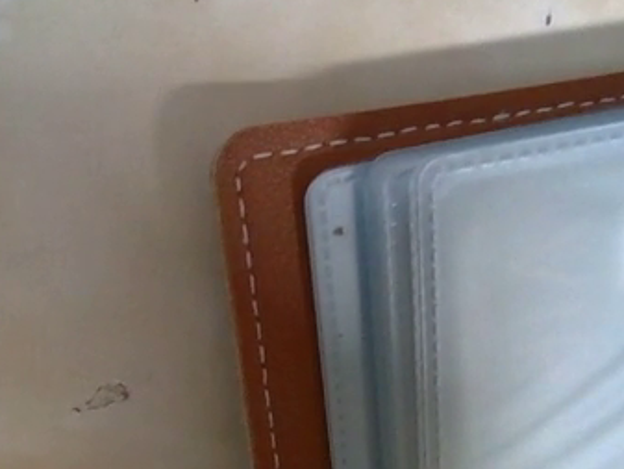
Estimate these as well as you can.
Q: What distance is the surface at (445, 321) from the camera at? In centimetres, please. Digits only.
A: 8
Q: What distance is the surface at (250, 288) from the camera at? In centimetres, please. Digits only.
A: 8
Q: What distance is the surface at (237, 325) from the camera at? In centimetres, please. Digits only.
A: 9
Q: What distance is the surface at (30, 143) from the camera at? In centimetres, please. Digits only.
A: 8
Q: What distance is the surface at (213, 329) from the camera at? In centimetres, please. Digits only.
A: 9
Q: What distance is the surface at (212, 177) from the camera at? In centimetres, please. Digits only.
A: 9
